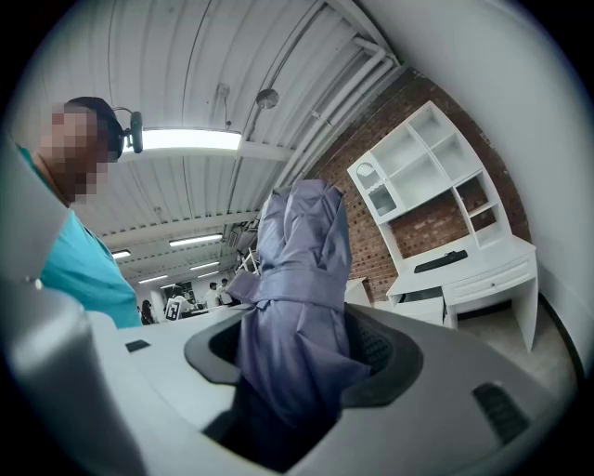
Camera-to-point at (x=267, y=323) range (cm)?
approx. 9 cm
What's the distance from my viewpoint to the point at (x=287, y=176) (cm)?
approx. 214 cm
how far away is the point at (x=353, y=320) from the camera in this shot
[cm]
approx. 9 cm
